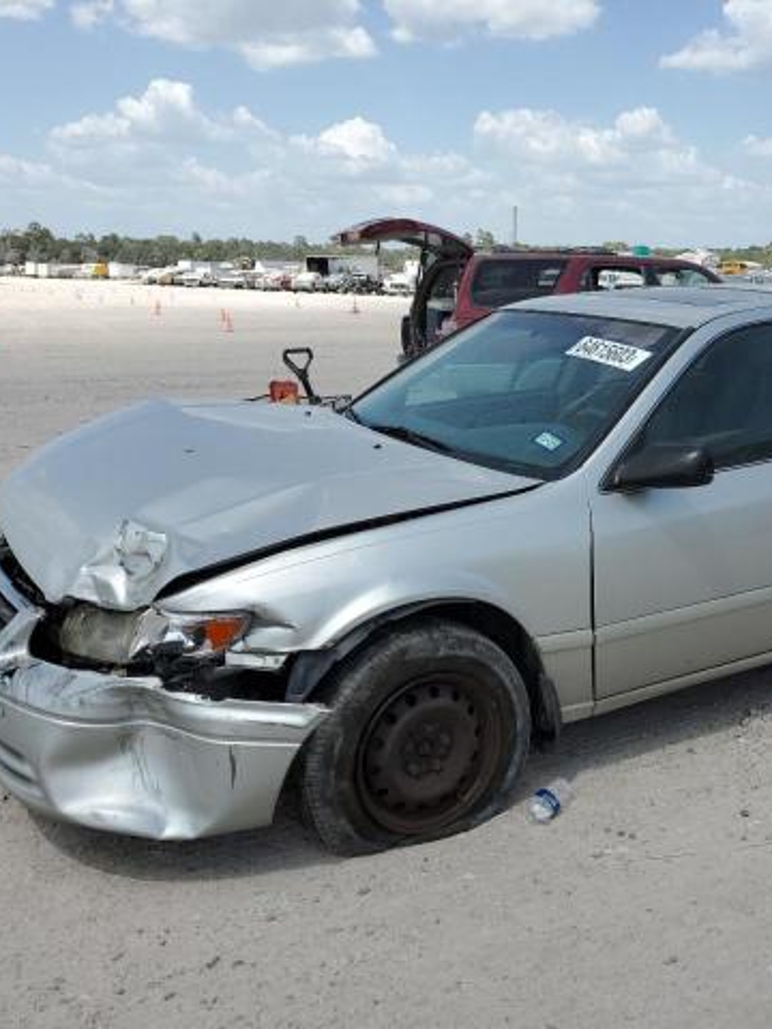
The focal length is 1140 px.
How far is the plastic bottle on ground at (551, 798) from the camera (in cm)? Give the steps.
Endpoints: (529, 812), (571, 790)
Actual size ≈ 15.1 cm
Size in pixels = √((571 - 529)² + (812 - 790)²) = 47 px
Depth = focal length × actual size / size in pixels = 1140 × 15.1 / 47 = 366.3 cm
